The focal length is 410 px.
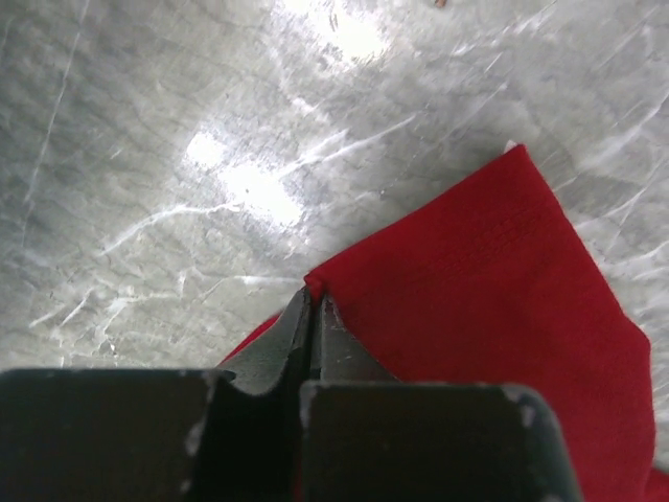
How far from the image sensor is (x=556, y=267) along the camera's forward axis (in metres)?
0.14

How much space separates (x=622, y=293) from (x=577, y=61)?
0.08 meters

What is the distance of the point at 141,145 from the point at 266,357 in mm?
100

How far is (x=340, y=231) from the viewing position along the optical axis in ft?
0.48

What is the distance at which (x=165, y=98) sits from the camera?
138 millimetres

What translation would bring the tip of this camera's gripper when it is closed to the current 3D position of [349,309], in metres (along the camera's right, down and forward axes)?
(0.012, 0.003, 0.007)

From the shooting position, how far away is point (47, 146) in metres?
0.15

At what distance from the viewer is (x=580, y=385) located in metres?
0.15

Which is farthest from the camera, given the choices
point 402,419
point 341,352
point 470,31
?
point 470,31

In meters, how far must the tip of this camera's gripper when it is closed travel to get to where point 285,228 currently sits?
0.03

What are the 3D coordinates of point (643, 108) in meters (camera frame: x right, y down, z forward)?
(0.093, -0.043, 0.121)

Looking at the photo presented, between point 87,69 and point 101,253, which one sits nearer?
point 87,69

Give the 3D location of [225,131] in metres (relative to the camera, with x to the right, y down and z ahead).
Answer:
(-0.037, -0.042, 0.139)

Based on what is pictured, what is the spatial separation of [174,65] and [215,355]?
0.11m

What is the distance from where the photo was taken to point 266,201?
14.6 cm

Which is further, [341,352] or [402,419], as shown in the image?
[341,352]

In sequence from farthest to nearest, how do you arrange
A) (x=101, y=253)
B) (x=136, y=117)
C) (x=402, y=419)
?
(x=101, y=253) > (x=136, y=117) > (x=402, y=419)

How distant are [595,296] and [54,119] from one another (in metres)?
0.20

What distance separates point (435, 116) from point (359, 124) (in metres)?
0.02

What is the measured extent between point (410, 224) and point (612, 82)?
72mm

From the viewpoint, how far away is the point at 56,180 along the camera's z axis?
15.4 cm

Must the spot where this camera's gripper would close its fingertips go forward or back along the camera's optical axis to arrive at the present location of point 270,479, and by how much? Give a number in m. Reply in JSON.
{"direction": "back", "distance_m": 0.086}

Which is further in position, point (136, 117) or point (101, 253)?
point (101, 253)

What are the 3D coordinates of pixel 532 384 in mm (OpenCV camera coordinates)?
(77, 50, 157)

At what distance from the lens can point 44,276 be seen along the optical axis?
0.561ft

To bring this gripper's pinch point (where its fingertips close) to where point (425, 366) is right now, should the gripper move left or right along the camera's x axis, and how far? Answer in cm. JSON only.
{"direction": "right", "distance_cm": 4.2}

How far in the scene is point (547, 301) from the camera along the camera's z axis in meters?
0.14
